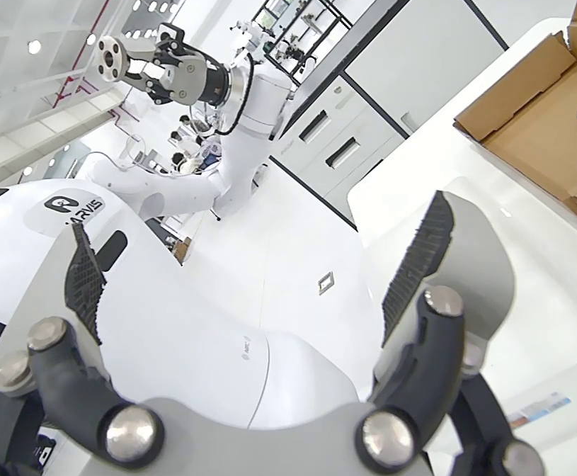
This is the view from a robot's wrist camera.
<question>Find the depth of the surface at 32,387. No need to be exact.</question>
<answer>The camera sees the surface at 32,387 at a depth of 7 cm.</answer>
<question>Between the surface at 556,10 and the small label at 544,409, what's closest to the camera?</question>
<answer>In this photo, of the surface at 556,10 and the small label at 544,409, the one closer to the camera is the small label at 544,409.</answer>
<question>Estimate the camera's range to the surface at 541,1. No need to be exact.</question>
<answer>From where the picture was taken, the surface at 541,1 is about 201 cm away.</answer>
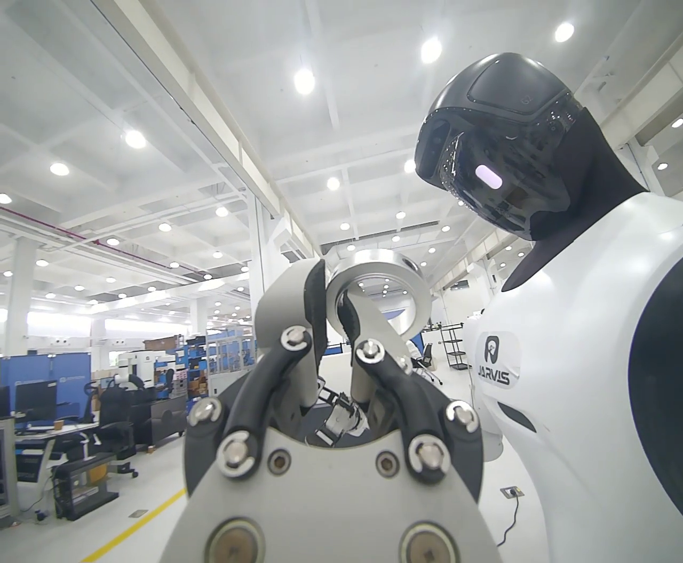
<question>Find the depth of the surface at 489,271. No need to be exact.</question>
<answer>The camera sees the surface at 489,271 at a depth of 727 cm.</answer>
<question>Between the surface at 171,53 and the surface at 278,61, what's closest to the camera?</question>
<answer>In this photo, of the surface at 171,53 and the surface at 278,61, the one closer to the camera is the surface at 171,53.</answer>
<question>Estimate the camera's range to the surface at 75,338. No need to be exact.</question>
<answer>From where the picture was taken, the surface at 75,338 is about 571 cm away.</answer>
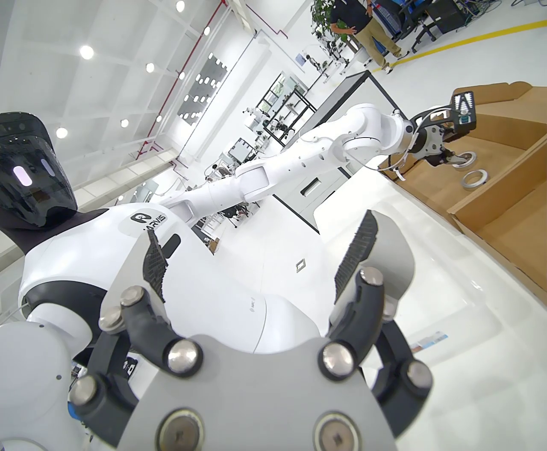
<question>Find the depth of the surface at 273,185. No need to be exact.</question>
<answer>The camera sees the surface at 273,185 at a depth of 52 cm.</answer>
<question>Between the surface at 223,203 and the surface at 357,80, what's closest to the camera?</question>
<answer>In this photo, of the surface at 223,203 and the surface at 357,80, the one closer to the camera is the surface at 223,203.</answer>
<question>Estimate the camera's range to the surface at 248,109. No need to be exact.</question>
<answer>From where the picture was taken, the surface at 248,109 is about 523 cm away.</answer>
